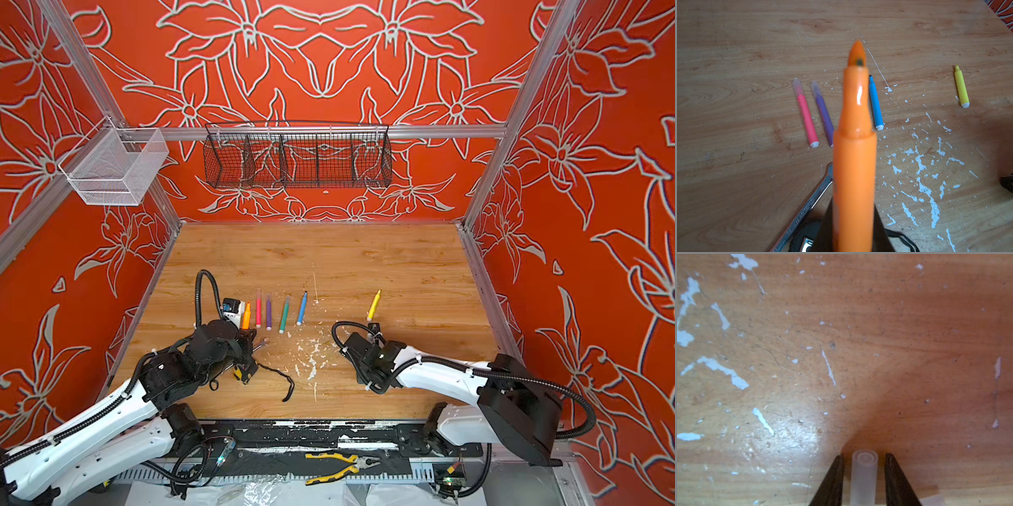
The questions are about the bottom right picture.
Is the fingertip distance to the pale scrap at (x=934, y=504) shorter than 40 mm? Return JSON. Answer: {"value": false}
